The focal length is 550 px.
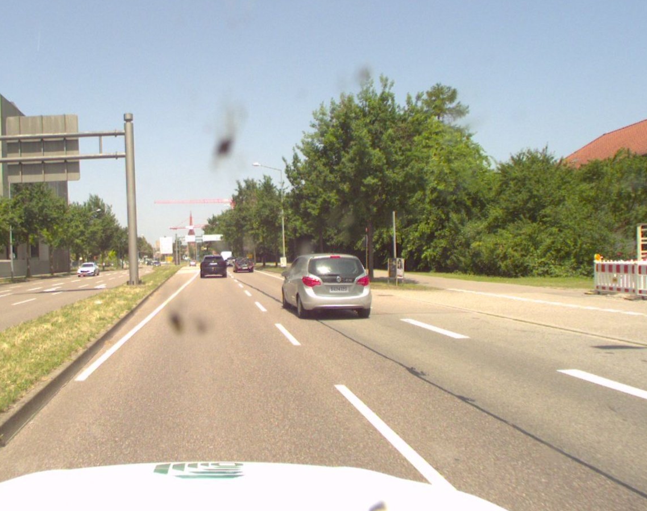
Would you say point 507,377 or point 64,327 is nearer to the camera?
point 507,377

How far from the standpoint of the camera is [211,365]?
7.53m

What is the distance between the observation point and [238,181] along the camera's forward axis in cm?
7677

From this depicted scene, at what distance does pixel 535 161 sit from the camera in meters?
35.4

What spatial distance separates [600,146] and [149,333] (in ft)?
194

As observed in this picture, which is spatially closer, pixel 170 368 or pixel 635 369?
pixel 170 368

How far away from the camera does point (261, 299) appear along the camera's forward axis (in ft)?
63.8

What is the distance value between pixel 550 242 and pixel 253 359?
1020 inches

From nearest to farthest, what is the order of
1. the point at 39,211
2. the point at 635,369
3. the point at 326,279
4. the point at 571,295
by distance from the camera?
the point at 635,369 < the point at 326,279 < the point at 571,295 < the point at 39,211

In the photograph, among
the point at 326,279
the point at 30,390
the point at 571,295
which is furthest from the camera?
the point at 571,295

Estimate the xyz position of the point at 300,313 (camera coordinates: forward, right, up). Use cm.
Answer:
(1497, -75, -153)

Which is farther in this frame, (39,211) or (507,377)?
(39,211)

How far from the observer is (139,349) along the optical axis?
28.5 ft

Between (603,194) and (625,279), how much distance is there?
1530 cm

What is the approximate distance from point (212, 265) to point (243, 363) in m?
30.7

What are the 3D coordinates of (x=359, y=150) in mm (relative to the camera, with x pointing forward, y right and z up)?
(25213, 1262, 4520)

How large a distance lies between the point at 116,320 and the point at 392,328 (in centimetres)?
579

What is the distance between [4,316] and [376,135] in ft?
62.6

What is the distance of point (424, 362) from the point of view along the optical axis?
8286 mm

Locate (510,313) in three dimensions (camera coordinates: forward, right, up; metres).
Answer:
(15.17, 4.34, -1.41)

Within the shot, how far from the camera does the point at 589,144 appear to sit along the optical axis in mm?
64812

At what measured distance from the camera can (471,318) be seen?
14.1 metres

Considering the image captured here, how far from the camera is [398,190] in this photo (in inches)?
1051
